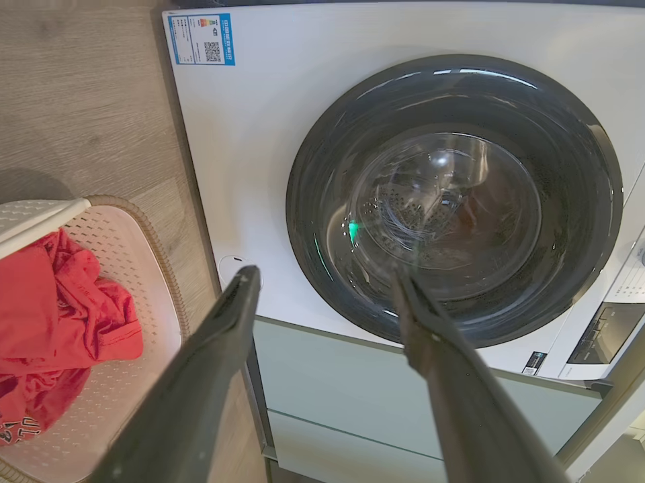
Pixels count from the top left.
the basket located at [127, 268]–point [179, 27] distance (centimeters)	36.7
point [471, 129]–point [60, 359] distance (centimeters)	58.9
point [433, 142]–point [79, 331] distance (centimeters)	52.3
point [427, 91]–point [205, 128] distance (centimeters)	37.0
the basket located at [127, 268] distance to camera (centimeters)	43.3
